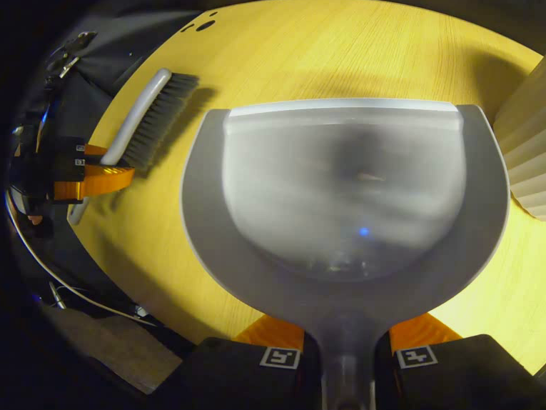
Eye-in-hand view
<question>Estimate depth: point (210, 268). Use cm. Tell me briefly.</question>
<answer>The distance between the lens and point (210, 268) is 12.6 cm.</answer>
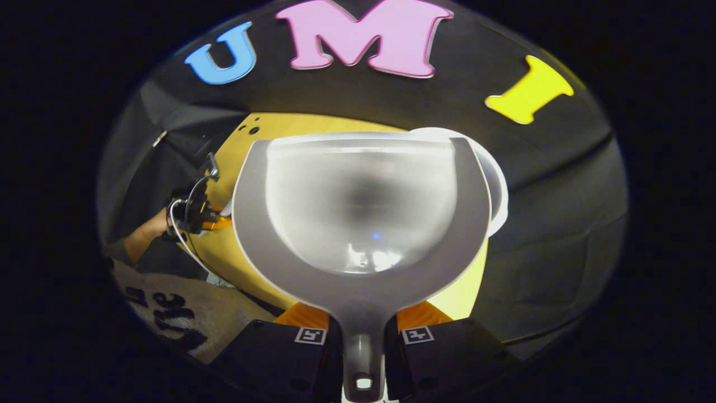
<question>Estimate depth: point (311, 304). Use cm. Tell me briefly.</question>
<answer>The distance between the lens and point (311, 304) is 9.7 cm.</answer>
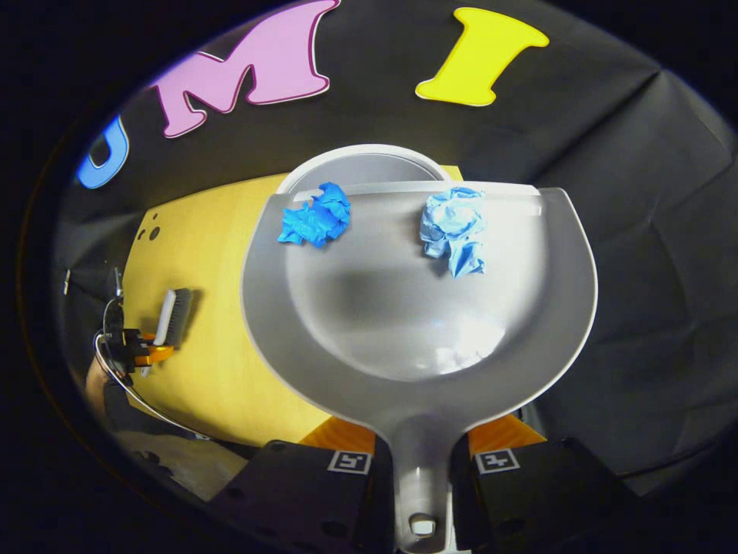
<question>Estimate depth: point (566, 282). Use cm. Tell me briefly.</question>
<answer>The distance between the lens and point (566, 282) is 11.9 cm.</answer>
